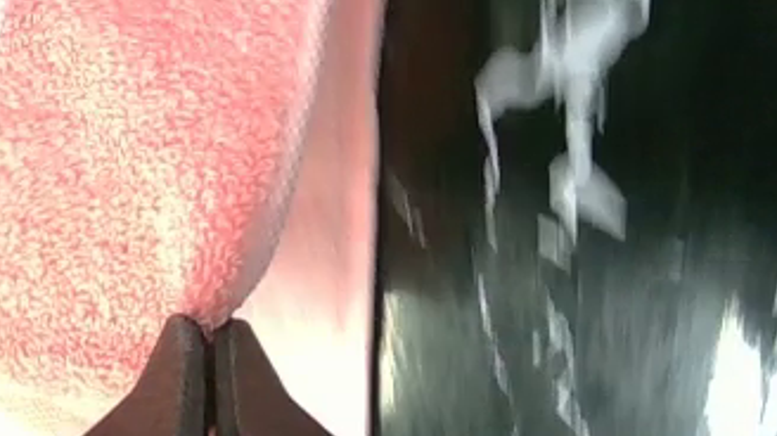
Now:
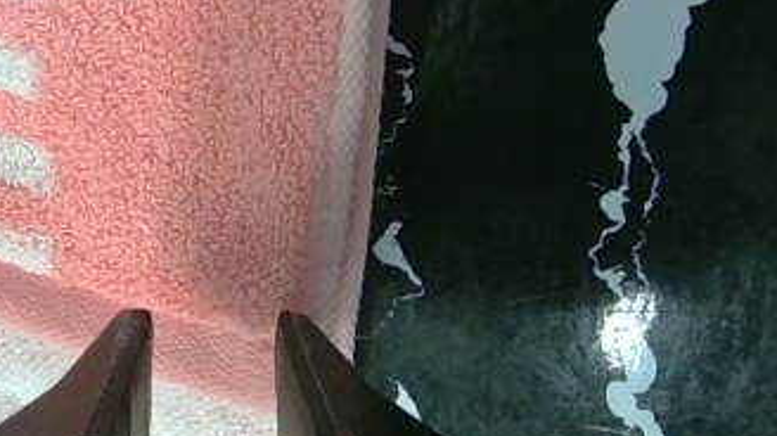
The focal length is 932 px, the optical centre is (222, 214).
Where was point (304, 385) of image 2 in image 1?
on the gripper
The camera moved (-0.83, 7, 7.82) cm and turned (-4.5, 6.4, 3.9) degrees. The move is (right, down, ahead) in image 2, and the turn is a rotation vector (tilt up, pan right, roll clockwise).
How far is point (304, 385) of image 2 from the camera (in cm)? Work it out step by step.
Match in image 1: it moves with the camera, so can't triangulate
Depth by eye ≈ 11.0 cm
